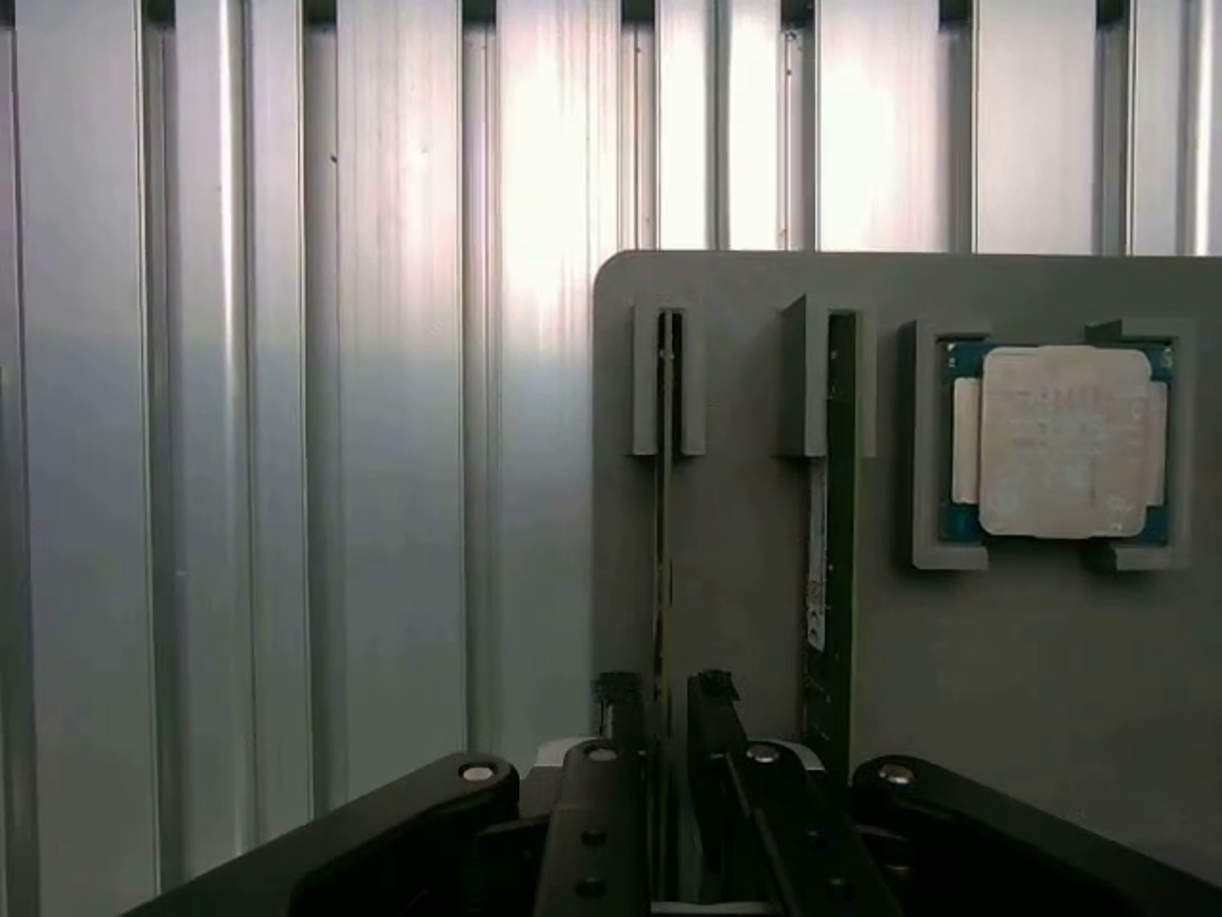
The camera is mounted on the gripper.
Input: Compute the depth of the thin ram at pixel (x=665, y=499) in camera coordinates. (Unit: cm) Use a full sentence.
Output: Seen from the camera, the thin ram at pixel (x=665, y=499) lies at a depth of 15.5cm.
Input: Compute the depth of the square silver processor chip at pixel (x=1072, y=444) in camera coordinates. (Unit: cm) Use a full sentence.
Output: Seen from the camera, the square silver processor chip at pixel (x=1072, y=444) lies at a depth of 16.7cm.
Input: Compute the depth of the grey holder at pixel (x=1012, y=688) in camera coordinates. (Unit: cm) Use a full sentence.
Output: Seen from the camera, the grey holder at pixel (x=1012, y=688) lies at a depth of 18.2cm.
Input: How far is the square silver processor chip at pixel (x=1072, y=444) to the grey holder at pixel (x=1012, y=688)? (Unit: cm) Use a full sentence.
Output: The direct distance between the square silver processor chip at pixel (x=1072, y=444) and the grey holder at pixel (x=1012, y=688) works out to 6.1cm.
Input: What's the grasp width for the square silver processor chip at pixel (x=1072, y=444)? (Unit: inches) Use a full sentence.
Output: The true width of the square silver processor chip at pixel (x=1072, y=444) is 1.7in.
